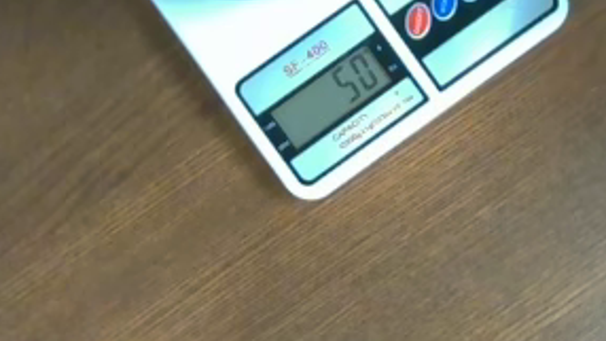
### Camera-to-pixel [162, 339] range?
316 mm

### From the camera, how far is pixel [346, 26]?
308 mm

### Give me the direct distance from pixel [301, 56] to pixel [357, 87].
28 mm

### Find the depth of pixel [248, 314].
314 mm

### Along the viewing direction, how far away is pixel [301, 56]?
307 mm

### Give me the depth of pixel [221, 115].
329 mm

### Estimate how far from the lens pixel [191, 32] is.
312 mm

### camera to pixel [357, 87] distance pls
308 mm

